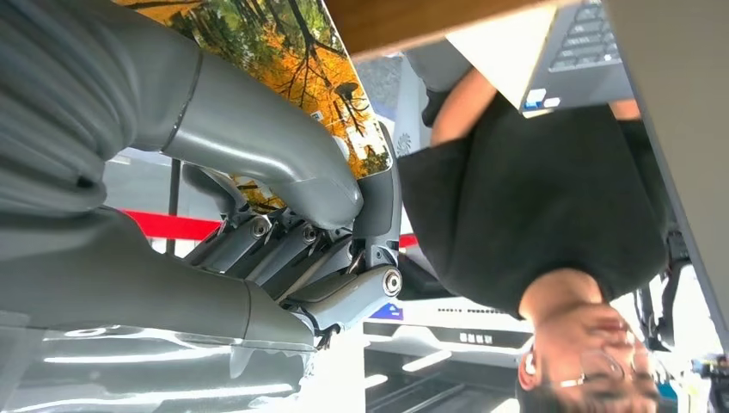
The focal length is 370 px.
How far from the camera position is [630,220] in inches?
20.89

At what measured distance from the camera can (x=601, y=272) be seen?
0.536 meters

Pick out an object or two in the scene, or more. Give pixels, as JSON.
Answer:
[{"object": "card", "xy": [297, 64]}]

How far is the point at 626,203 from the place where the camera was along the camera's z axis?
53.2 centimetres
